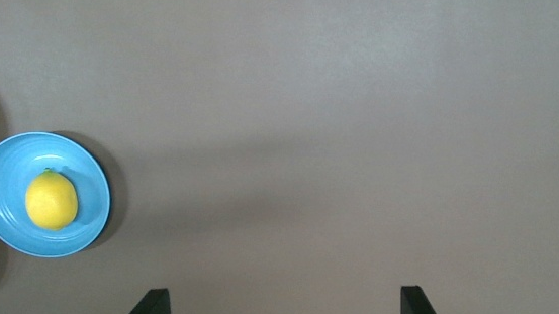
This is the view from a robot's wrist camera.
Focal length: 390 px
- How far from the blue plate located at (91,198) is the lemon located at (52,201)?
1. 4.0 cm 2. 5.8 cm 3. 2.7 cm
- 2.
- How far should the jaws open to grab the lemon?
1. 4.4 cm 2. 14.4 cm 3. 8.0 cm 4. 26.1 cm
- 3.
